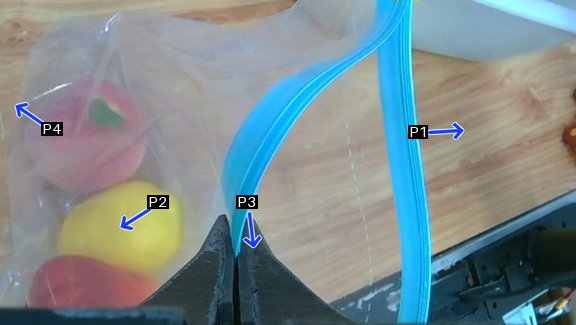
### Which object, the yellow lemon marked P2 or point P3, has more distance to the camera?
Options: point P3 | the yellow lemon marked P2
the yellow lemon marked P2

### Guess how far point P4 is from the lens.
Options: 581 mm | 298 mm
298 mm

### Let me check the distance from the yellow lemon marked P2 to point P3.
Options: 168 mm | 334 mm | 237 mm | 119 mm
168 mm

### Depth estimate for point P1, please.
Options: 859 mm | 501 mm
501 mm

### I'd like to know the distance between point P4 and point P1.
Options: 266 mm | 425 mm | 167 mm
425 mm

